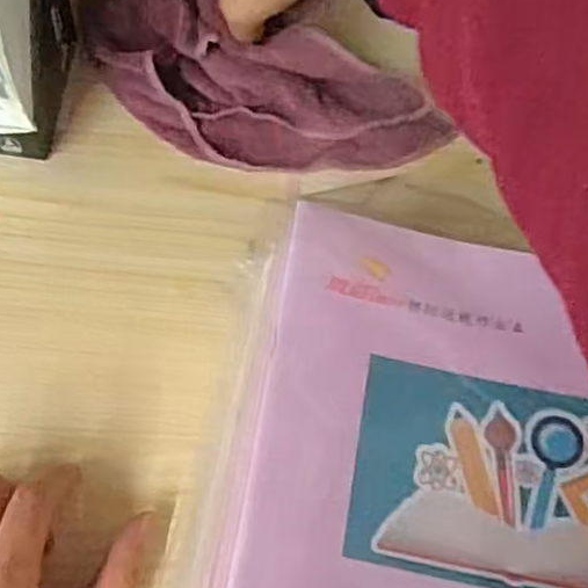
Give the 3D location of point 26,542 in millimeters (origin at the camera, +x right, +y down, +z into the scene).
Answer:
(-107, 100, 307)

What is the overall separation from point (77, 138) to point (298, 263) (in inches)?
8.05

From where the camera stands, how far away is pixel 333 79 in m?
0.434

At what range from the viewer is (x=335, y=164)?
17.53 inches

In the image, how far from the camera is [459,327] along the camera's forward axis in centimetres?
30.4

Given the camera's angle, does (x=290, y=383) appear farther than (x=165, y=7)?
No

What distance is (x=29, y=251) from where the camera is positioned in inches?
16.35

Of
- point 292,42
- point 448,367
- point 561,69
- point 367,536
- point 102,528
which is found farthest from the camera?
point 292,42

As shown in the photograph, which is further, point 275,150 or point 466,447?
point 275,150

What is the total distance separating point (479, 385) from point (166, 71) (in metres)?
0.242

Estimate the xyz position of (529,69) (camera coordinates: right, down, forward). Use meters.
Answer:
(0.068, -0.066, 0.253)

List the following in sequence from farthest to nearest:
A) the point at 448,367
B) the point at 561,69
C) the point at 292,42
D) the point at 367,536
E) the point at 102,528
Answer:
the point at 292,42
the point at 102,528
the point at 448,367
the point at 367,536
the point at 561,69

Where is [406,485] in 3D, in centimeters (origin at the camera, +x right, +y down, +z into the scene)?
(3.8, 6.6, 28.1)

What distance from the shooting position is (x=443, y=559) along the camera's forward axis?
0.274 m

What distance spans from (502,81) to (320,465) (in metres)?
0.135

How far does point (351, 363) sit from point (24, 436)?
0.600 ft

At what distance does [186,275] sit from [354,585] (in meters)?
0.202

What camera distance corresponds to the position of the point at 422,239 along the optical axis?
314 mm

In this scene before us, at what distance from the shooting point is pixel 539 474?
0.951 feet

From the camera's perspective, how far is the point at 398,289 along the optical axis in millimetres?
304

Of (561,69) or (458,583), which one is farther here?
(458,583)

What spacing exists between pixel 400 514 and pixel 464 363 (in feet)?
0.198

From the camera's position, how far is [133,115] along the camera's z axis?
1.457 feet
